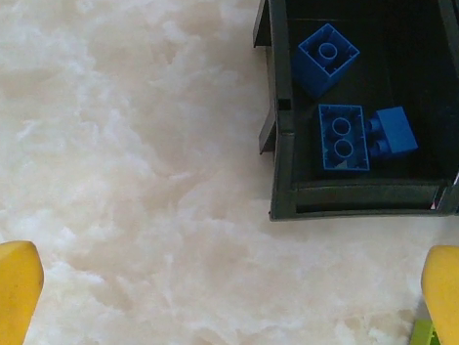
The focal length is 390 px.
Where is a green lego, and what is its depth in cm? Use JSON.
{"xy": [421, 337], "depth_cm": 23.1}
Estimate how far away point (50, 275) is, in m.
0.245
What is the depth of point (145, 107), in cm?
29.2
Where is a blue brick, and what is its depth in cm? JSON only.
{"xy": [325, 56], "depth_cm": 27.7}
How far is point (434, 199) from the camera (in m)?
0.241
